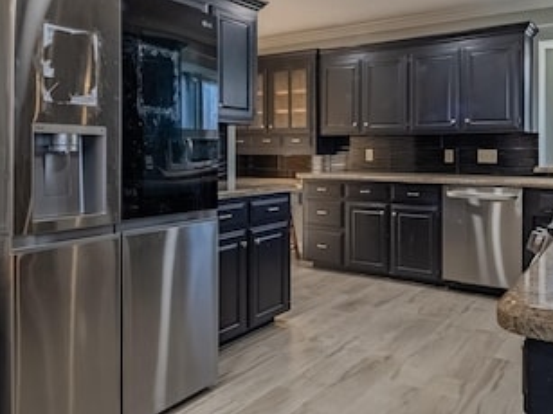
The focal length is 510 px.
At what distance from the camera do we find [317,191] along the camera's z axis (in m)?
5.03

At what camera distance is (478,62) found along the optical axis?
166 inches

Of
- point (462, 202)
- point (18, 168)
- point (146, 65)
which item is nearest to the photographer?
point (18, 168)

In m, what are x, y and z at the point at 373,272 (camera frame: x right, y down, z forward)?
(0.93, 0.60, 4.76)

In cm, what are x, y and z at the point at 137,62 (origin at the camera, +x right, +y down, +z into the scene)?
(-58, -63, 223)

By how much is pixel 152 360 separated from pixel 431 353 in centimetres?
158

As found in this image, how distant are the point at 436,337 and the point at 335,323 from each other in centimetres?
70

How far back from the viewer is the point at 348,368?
2899mm

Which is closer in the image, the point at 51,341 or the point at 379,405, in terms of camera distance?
the point at 51,341

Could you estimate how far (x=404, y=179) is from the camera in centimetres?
449

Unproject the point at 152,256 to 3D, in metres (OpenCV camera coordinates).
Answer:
(-0.53, 0.20, 2.39)

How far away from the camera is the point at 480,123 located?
4263mm

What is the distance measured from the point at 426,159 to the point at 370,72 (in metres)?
1.04

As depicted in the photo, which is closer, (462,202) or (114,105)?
(114,105)

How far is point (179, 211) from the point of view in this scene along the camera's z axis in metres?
2.48

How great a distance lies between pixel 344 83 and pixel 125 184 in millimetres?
3380

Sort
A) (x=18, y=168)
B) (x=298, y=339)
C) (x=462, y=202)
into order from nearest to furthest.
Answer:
(x=18, y=168), (x=298, y=339), (x=462, y=202)

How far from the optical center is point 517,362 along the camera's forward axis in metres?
2.82

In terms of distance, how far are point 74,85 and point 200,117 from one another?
0.67 m

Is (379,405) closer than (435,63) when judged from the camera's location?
Yes

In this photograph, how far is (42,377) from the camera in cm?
206

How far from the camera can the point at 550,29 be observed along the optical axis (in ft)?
13.2

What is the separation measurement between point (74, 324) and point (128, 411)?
0.50 metres
